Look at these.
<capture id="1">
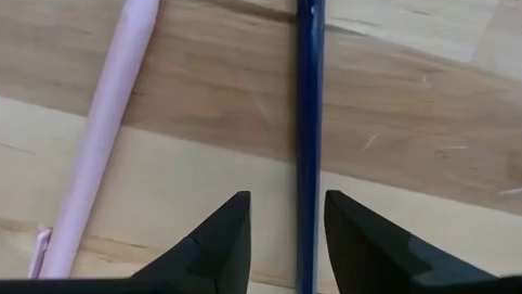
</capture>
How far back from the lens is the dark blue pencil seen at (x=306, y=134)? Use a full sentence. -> The camera sees the dark blue pencil seen at (x=306, y=134) at a depth of 11.0 centimetres.
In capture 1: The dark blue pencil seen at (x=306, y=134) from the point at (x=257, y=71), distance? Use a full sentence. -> The segment joining the dark blue pencil seen at (x=306, y=134) and the point at (x=257, y=71) has a length of 2.4 centimetres.
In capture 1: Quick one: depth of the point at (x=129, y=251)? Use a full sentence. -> The range from the camera to the point at (x=129, y=251) is 13.2 centimetres.
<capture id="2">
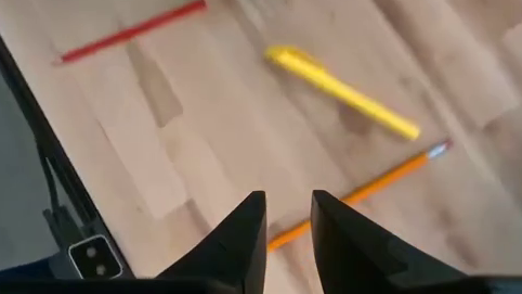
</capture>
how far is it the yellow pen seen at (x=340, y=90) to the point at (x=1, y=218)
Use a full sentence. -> A string stretched from the yellow pen seen at (x=340, y=90) to the point at (x=1, y=218) would measure 158.3 centimetres.
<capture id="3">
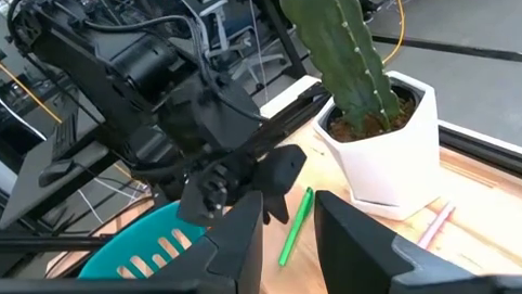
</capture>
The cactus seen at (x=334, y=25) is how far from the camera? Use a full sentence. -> Relative to the camera, the cactus seen at (x=334, y=25) sits at a depth of 33.4 centimetres.
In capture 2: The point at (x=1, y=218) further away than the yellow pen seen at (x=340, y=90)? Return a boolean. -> True
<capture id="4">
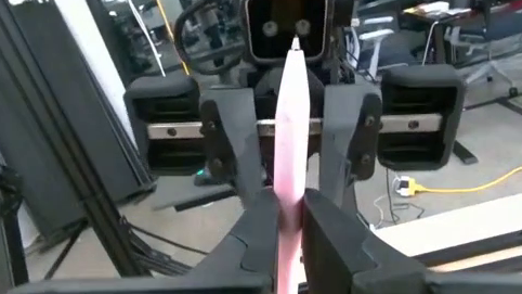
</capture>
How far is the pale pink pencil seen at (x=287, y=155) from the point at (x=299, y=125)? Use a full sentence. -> Going straight from the pale pink pencil seen at (x=287, y=155) to the point at (x=299, y=125) covers 0.9 centimetres.
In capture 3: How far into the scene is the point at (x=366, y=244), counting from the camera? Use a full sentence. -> The depth at the point at (x=366, y=244) is 7.1 centimetres.
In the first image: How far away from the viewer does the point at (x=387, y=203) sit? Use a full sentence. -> Along the camera's viewing axis, the point at (x=387, y=203) is 12.8 centimetres out.
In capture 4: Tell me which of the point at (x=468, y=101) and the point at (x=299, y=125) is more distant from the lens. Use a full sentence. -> In terms of distance to the camera, between the point at (x=468, y=101) and the point at (x=299, y=125) the larger belongs to the point at (x=468, y=101).
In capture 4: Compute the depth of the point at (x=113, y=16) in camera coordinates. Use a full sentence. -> The range from the camera to the point at (x=113, y=16) is 328.6 centimetres.
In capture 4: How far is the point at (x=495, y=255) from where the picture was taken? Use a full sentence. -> The picture puts the point at (x=495, y=255) at a depth of 63.4 centimetres.
